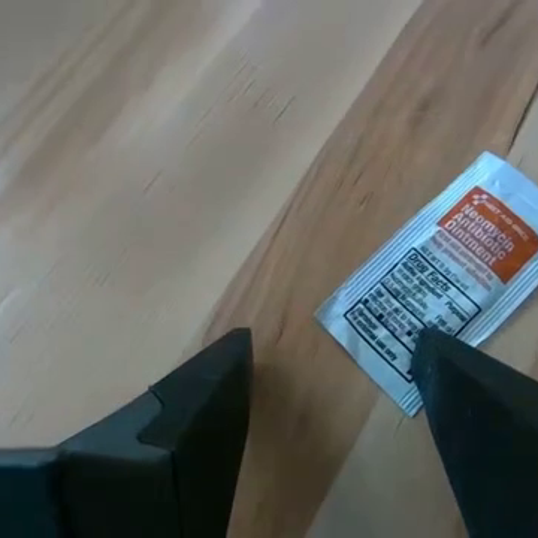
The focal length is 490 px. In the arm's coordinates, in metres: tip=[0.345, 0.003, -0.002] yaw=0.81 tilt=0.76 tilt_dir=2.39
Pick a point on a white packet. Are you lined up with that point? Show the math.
White packet: at (462, 263)
Spot straight below the gripper: (345, 358)
Error right in the picture ≈ 0.027 m
Error up in the picture ≈ 0.020 m
Picture right, in the arm's axes = (cos(yaw), sin(yaw)) = (cos(0.81), sin(0.81)) = (0.689, 0.724)
Picture up, in the arm's axes = (-sin(yaw), cos(yaw)) = (-0.724, 0.689)
Move = error right × picture right + error up × picture up = 0.027 × (0.689, 0.724) + 0.020 × (-0.724, 0.689) = (0.004, 0.033) m
New position = tip + move = (0.345, 0.003) + (0.004, 0.033) = (0.349, 0.036) m
Distance to move = √(0.004² + 0.033²) = 0.033 m
Lined up (within 0.02 m)? 0.033 ≥ 0.02, so no
